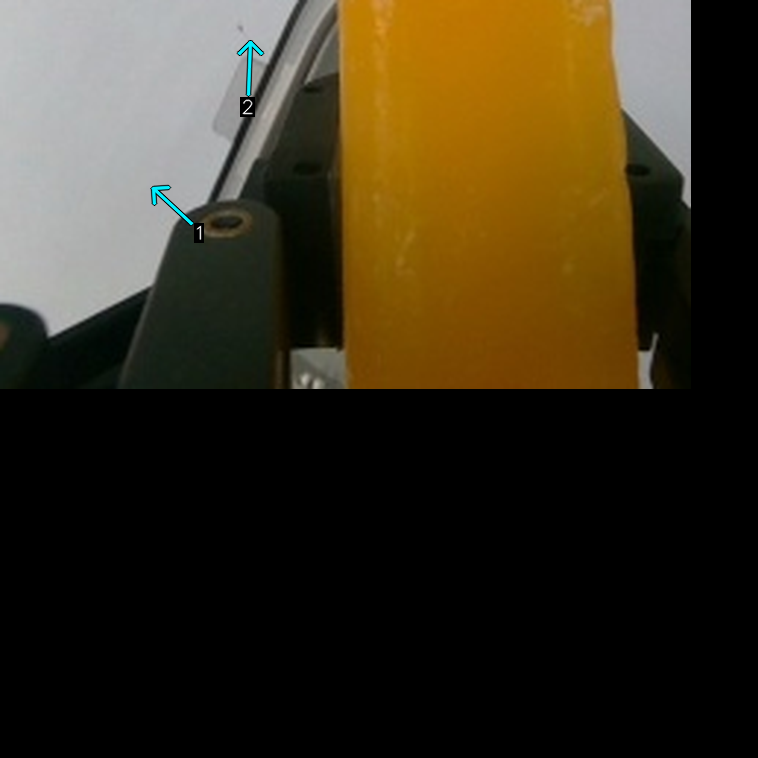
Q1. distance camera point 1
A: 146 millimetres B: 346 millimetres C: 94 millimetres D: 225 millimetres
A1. D

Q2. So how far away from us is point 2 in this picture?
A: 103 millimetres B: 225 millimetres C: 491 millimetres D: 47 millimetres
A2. B

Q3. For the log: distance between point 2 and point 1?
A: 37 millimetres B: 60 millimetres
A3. B

